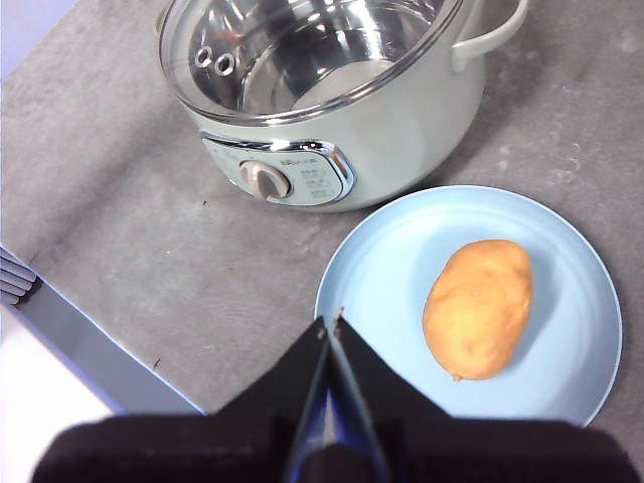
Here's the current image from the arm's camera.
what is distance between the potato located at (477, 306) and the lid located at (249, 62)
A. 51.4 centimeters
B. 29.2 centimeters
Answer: B. 29.2 centimeters
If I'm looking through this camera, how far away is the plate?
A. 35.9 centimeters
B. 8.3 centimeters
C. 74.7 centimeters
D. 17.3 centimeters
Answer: A. 35.9 centimeters
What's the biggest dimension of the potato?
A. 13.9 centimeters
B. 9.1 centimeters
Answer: B. 9.1 centimeters
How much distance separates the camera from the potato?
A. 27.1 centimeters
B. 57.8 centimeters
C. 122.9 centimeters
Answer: A. 27.1 centimeters
